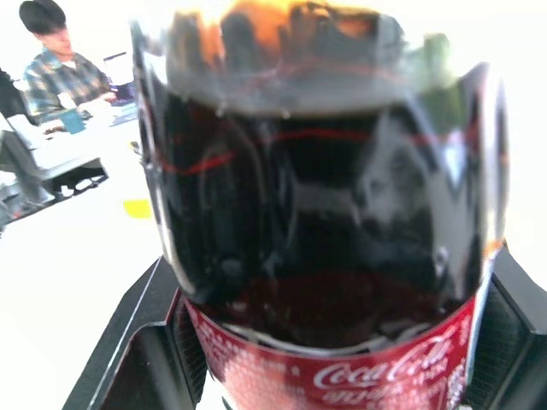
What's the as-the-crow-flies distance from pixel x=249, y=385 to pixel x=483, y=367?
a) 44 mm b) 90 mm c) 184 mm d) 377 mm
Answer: a
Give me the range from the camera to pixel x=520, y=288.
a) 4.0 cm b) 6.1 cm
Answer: b
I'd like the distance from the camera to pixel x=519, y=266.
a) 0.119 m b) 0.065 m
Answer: b
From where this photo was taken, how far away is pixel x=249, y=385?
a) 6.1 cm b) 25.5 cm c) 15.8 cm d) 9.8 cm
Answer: a
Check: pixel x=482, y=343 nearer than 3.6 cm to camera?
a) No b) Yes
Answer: a
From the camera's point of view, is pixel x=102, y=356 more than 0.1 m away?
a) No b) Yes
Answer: a
